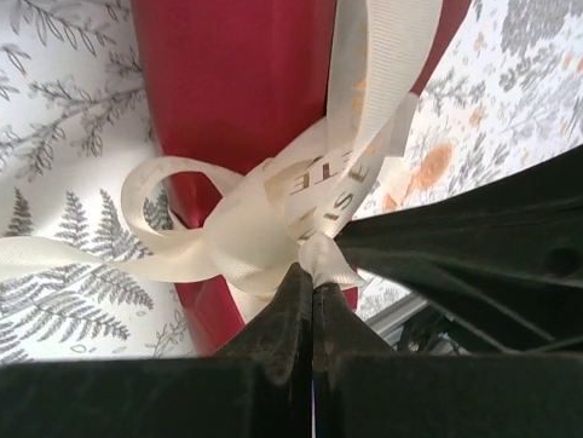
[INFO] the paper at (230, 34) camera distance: 13.5 centimeters
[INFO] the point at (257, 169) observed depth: 15.9 centimeters
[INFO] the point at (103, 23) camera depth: 16.3 centimeters
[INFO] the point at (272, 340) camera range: 8.9 centimeters
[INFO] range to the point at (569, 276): 11.2 centimeters
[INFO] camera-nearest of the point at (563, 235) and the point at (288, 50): the point at (563, 235)
